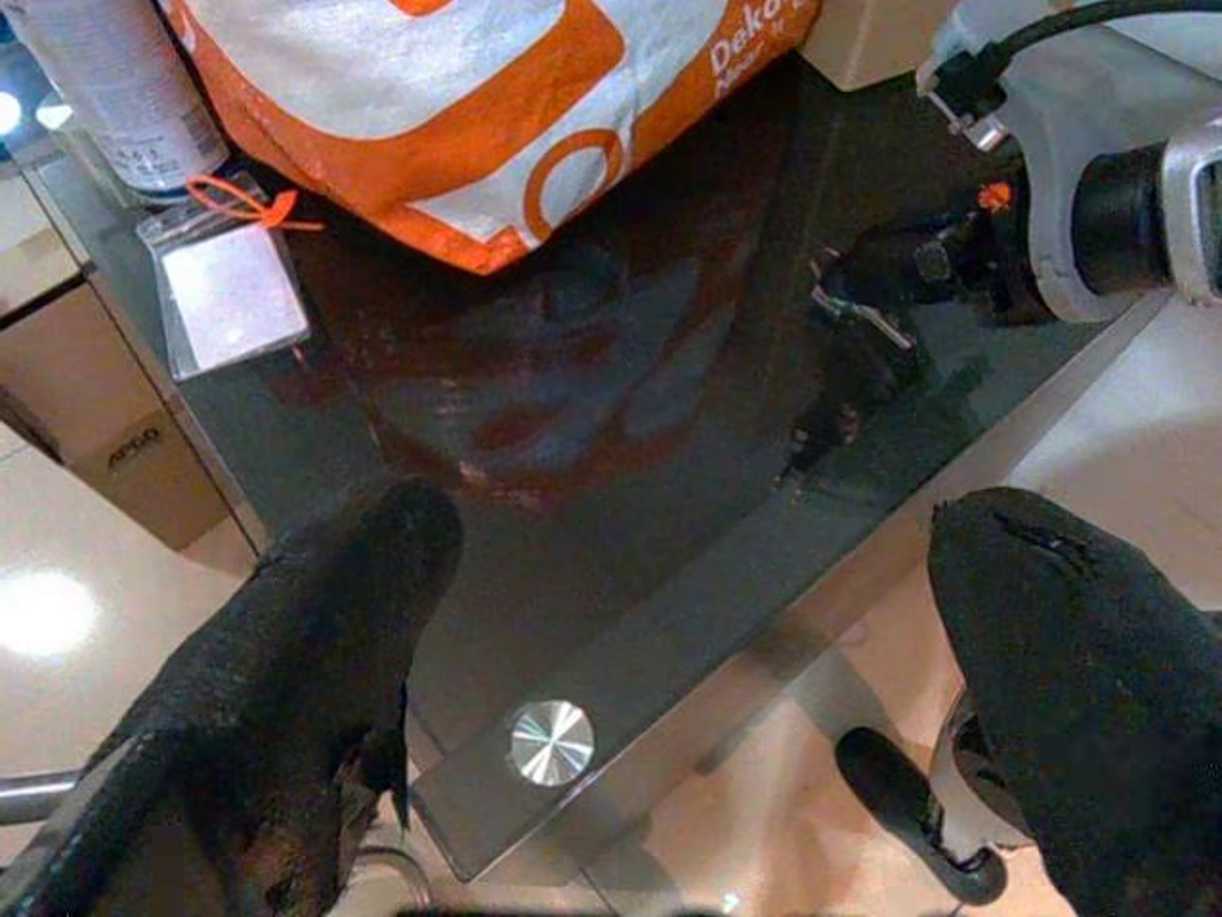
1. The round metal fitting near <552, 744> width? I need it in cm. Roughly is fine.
3 cm
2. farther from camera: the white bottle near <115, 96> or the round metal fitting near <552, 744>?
the white bottle
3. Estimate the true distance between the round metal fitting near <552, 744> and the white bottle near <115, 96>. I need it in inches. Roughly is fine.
13 in
